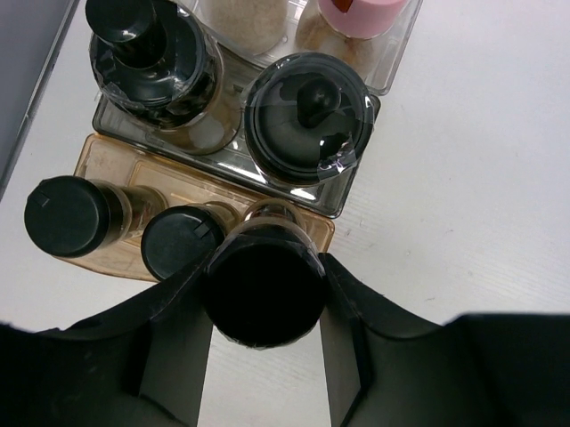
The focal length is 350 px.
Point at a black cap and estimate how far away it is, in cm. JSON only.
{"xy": [183, 233], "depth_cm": 16.7}
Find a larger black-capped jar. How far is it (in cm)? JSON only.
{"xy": [157, 66], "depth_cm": 15.4}
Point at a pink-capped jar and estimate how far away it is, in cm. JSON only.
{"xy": [345, 30], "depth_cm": 18.9}
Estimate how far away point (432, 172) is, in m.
0.28
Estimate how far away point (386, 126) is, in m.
0.28
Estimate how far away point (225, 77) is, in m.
0.19
